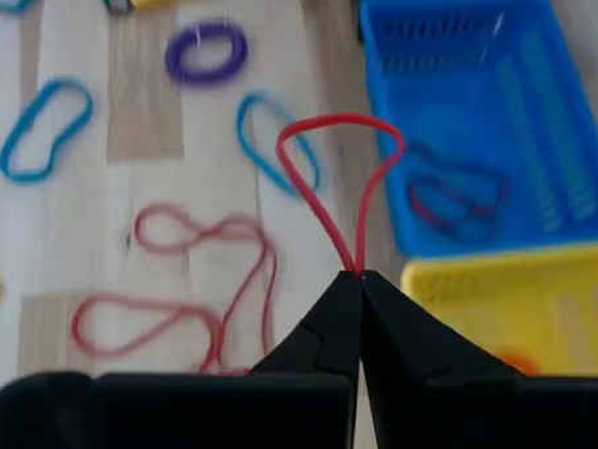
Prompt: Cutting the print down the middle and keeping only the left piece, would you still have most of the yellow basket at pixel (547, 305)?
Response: no

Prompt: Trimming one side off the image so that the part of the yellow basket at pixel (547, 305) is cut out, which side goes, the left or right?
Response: right

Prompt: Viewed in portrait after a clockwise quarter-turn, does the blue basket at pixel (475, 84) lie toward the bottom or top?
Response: bottom

